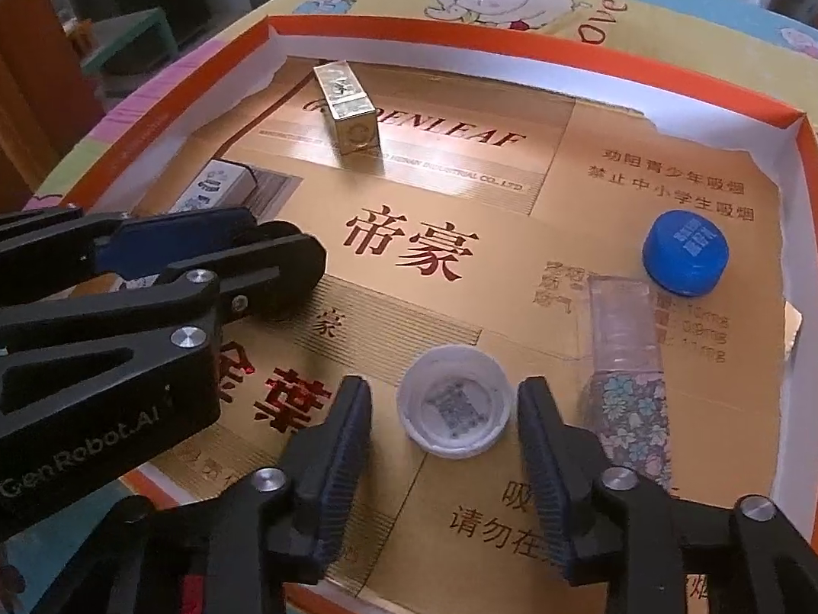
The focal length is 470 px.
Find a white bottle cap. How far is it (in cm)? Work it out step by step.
Pixel: (454, 397)
Edges: (410, 366), (499, 435)
Size in pixels = sqrt((499 - 410)^2 + (435 - 366)^2) = 113 px
Physical size ≈ 3.0 cm
Depth = focal length * physical size / size in pixels = 470 * 3.0 / 113 = 12.5 cm
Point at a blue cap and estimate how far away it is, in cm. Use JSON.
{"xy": [683, 249], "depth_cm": 13.9}
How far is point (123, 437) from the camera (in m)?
0.061
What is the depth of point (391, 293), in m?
0.153
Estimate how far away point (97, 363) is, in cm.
6.3
